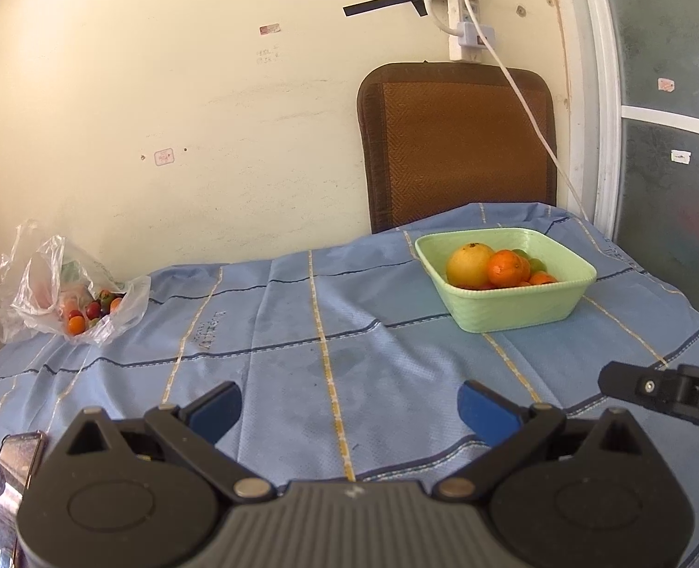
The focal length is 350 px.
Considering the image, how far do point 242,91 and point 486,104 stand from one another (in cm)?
39.3

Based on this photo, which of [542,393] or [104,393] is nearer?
[542,393]

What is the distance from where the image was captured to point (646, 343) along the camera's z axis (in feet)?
0.81

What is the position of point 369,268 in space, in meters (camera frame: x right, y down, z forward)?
(0.029, -0.022, 0.495)

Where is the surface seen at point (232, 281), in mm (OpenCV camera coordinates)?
(-181, -5, 516)

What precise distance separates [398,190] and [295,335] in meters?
0.31

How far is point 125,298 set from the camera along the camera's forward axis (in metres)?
0.34

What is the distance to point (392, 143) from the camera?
19.97 inches

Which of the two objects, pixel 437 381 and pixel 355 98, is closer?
pixel 437 381

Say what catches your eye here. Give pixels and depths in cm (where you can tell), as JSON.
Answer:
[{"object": "green plastic basket", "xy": [522, 305], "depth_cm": 28.6}, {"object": "smartphone", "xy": [8, 495]}, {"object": "blue checked tablecloth", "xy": [299, 337], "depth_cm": 34.3}, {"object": "crumpled clear plastic bag", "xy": [45, 287]}, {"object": "large yellow-orange citrus", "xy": [469, 266], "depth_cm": 34.7}]

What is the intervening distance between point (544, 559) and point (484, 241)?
0.43 meters

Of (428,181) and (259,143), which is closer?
(259,143)

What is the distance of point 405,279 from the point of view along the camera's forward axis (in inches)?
16.99

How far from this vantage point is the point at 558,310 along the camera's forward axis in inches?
11.70

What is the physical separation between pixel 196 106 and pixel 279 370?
1.397ft

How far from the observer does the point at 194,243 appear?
545mm

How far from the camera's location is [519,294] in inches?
10.88

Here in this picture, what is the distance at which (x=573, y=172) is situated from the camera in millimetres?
576
